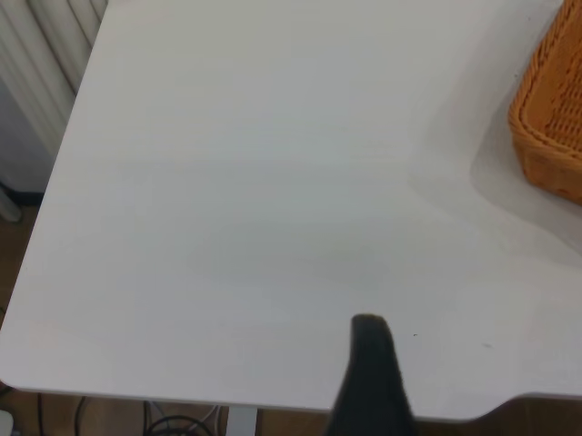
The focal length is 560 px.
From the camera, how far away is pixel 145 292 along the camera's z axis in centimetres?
49.8

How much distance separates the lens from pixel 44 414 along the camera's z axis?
1.28 meters

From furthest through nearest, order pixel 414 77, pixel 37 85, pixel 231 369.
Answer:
pixel 37 85, pixel 414 77, pixel 231 369

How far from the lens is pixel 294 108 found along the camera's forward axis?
59.3cm

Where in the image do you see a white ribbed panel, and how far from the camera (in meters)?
[45, 64], 0.725 meters

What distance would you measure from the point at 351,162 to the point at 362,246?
0.10 meters

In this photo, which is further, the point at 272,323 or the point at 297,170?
the point at 297,170

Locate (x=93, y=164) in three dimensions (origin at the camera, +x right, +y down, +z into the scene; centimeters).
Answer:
(-20.6, -6.1, 56.6)

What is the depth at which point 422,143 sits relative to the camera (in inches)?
22.25

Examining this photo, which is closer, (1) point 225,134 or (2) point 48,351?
(2) point 48,351

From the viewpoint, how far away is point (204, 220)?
53.2cm

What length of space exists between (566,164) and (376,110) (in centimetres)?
20.1

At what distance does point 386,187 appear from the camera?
1.778 ft

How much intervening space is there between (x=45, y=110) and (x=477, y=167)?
57.3 cm

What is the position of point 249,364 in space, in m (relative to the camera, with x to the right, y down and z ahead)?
(-0.040, 0.117, 0.465)

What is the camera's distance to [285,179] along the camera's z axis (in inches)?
21.68

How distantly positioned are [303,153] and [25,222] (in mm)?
1188

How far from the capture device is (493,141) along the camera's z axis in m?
0.56
